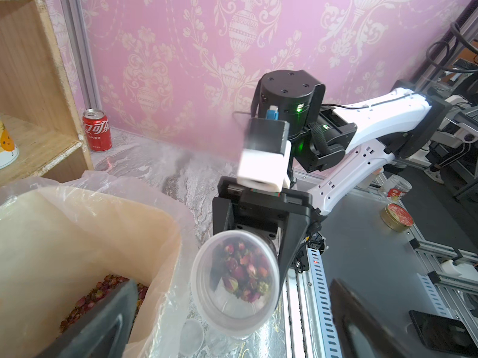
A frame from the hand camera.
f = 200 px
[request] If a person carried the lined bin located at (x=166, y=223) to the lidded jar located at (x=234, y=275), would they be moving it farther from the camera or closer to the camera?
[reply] closer
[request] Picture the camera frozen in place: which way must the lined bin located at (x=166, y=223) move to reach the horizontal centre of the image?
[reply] right
